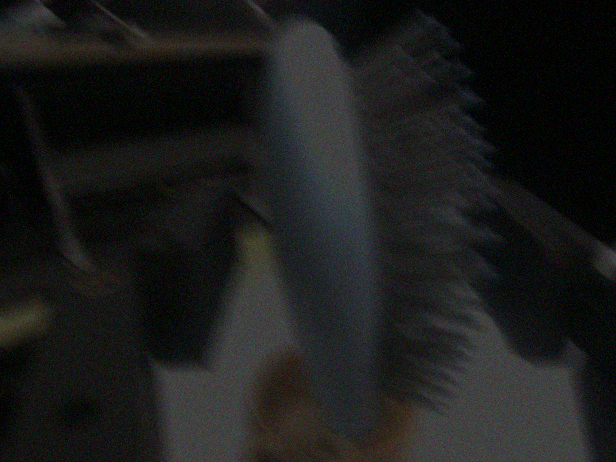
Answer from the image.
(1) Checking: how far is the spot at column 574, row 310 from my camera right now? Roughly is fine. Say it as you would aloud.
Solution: eighty-three millimetres
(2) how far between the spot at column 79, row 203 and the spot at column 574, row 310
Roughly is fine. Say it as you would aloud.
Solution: two thousand ninety-nine millimetres
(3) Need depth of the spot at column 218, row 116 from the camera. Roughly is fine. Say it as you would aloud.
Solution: one thousand seven hundred twenty-six millimetres
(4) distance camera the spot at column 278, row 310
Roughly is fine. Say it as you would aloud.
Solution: three hundred forty-seven millimetres
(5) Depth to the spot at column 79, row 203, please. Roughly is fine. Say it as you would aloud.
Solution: one thousand eight hundred ninety millimetres
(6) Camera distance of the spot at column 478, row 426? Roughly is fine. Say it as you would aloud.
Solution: two hundred fifty-seven millimetres
